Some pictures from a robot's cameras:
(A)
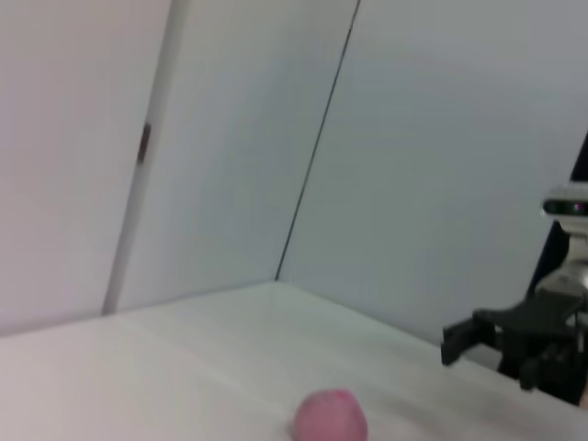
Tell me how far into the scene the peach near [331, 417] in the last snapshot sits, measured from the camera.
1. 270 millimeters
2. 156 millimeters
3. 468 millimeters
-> 3
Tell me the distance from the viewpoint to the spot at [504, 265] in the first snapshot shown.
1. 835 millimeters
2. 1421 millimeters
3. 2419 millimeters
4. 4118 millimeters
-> 1
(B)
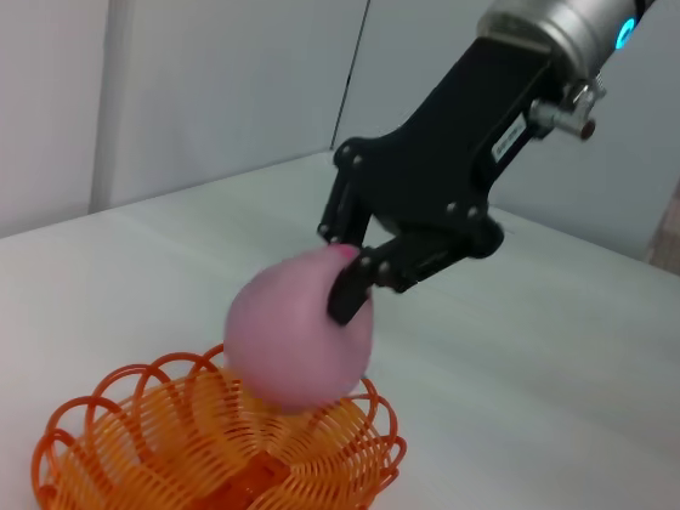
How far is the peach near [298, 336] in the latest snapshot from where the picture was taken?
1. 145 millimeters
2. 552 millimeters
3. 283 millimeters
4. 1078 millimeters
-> 3
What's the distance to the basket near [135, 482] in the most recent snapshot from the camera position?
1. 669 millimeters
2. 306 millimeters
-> 2
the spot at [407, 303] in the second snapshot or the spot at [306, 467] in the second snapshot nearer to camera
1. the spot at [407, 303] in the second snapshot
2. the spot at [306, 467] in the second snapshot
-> 2
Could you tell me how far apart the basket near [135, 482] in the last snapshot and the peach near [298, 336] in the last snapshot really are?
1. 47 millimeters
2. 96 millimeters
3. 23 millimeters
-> 2
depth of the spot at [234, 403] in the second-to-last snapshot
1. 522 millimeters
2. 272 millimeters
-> 1
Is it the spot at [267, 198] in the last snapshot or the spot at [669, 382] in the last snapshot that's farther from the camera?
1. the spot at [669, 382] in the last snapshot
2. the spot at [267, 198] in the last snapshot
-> 2
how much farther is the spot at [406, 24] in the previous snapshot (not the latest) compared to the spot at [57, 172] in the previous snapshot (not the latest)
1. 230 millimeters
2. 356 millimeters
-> 2
